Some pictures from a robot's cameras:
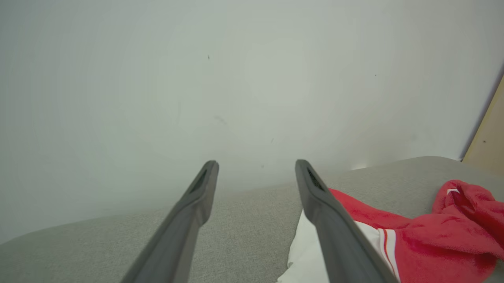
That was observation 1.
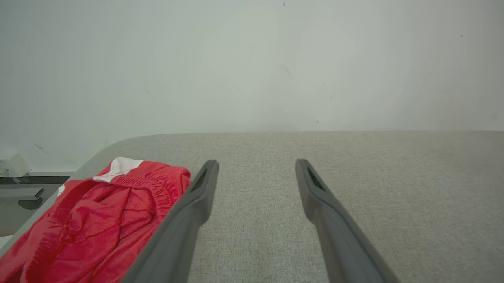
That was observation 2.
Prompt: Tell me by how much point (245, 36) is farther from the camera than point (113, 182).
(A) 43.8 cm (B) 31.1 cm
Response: B

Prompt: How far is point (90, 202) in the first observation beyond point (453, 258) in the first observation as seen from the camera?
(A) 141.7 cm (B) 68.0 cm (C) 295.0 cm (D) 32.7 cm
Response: D

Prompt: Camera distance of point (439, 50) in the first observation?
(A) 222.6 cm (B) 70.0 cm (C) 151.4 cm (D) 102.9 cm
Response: B

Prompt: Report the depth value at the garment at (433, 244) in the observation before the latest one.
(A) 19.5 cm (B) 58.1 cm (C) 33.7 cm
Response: A

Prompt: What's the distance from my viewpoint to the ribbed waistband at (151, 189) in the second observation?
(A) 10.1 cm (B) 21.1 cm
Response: B

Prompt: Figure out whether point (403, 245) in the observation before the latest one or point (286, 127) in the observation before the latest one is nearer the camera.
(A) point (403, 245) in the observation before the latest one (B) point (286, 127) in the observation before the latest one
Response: A

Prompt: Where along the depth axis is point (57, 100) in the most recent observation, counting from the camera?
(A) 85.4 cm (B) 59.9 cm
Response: B

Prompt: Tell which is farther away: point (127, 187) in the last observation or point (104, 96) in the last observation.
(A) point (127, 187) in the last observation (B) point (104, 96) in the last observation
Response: B

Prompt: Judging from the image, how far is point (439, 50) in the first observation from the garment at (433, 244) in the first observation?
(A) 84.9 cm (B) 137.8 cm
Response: A

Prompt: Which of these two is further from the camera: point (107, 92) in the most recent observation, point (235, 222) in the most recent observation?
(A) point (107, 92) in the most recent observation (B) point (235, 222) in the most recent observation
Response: A

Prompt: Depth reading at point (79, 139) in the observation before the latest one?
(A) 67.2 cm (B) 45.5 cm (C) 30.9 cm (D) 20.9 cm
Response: B

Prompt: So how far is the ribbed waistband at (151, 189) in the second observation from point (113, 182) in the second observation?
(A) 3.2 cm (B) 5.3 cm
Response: B

